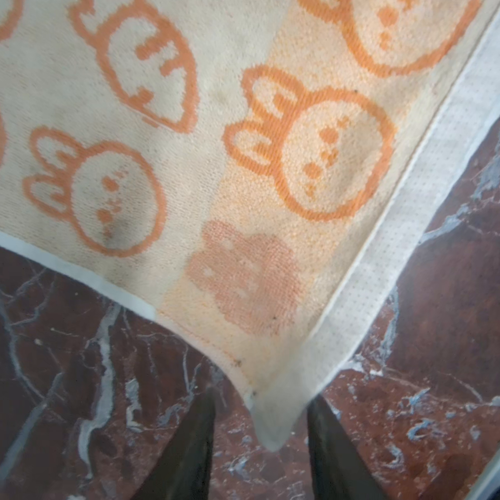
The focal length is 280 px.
Measured at the fingertips, my distance to the cloth @ (219, 157) is 92 millimetres.
